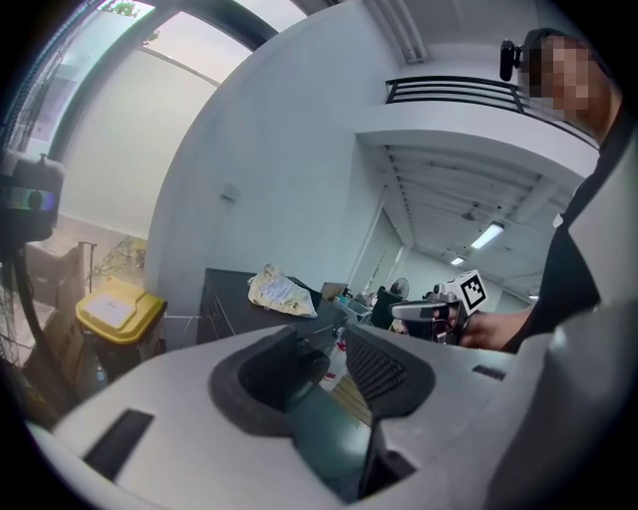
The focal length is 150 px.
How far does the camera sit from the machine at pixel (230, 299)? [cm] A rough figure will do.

Approximately 49 cm.

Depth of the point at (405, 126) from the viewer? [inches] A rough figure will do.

Approximately 40 in.

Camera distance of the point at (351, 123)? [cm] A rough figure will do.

Approximately 123 cm.

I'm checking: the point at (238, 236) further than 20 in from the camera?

Yes.

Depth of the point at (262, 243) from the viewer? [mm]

Approximately 1073 mm.

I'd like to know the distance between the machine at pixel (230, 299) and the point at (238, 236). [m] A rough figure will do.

Approximately 0.56 m.

